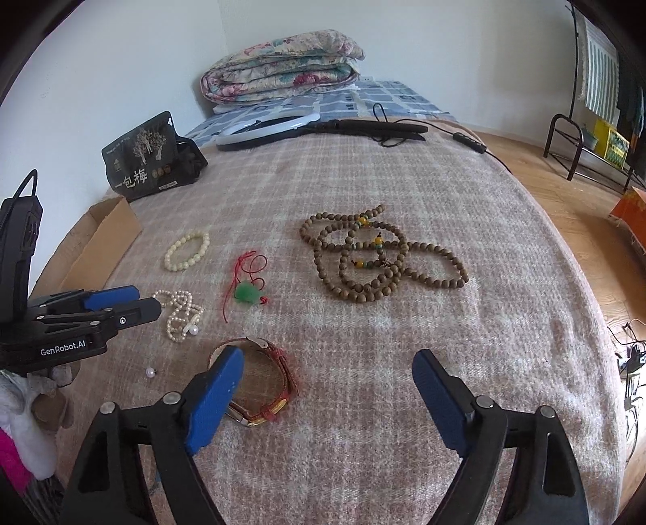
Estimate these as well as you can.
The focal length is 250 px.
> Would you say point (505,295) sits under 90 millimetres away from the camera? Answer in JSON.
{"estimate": false}
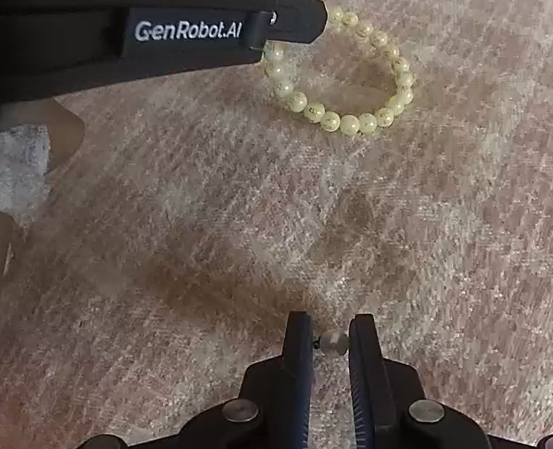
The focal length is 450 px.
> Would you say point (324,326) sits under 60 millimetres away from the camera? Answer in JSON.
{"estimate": false}
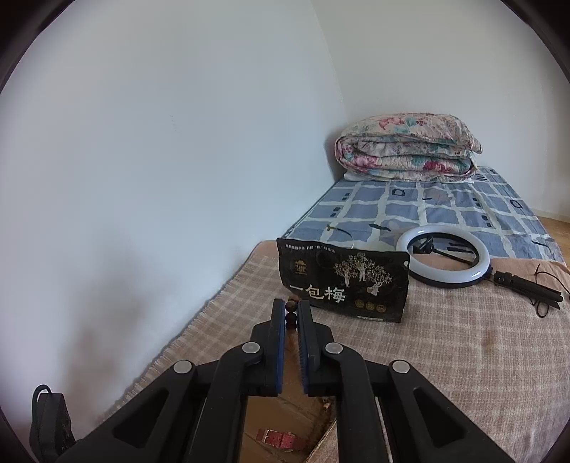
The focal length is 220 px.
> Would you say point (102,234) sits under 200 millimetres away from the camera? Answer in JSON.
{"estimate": false}
